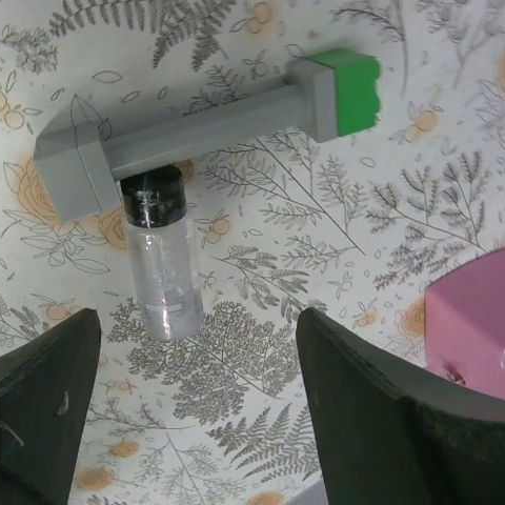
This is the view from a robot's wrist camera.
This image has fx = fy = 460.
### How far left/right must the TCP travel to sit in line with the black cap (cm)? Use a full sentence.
The left/right gap between the gripper fingers and the black cap measures 2.0 cm to the left.

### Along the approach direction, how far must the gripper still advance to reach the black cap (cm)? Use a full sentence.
The approach depth from the fingertips to the black cap is about 7.1 cm.

